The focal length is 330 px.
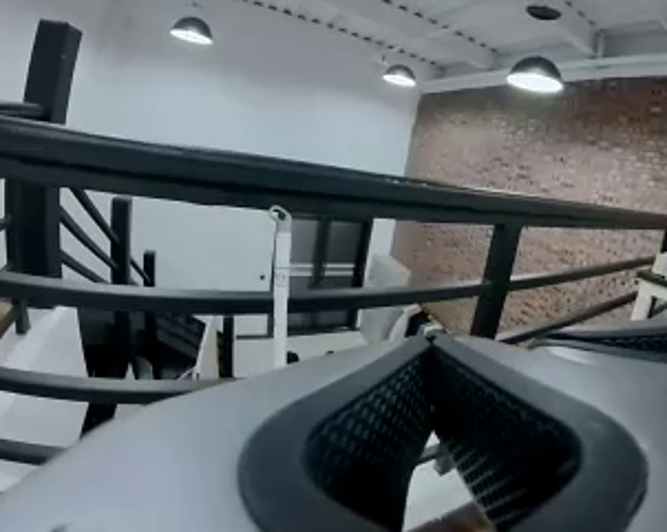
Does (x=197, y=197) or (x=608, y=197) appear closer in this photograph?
(x=197, y=197)

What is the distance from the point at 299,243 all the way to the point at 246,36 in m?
3.77

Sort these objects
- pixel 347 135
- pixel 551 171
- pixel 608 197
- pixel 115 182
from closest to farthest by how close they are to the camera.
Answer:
pixel 115 182, pixel 608 197, pixel 551 171, pixel 347 135

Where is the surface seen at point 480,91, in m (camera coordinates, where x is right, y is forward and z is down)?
(2.309, 4.492, -2.798)

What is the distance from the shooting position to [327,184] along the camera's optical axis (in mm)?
515

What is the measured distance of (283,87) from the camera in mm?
5225

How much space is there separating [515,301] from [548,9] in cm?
351.0

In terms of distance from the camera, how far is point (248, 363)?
19.432ft

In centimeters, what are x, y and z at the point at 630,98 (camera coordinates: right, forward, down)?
(313.0, 231.0, -167.9)

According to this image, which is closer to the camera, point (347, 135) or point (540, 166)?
point (540, 166)

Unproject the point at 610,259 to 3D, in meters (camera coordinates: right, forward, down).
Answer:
(2.952, 2.849, 0.083)

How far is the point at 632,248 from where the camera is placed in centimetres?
260.0

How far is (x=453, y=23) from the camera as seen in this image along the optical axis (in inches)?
138.59

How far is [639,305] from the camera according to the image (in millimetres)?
983

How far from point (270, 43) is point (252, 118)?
4.294 feet

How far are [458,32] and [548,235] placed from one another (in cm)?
331.9

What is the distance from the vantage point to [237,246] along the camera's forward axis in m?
5.70

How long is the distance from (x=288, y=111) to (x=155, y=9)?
2.74 m

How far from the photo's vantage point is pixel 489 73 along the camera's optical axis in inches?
165.21

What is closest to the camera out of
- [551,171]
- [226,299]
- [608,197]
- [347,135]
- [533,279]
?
[226,299]

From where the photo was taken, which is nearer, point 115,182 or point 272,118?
point 115,182

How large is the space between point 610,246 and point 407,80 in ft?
12.14

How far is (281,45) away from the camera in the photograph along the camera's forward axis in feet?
16.13
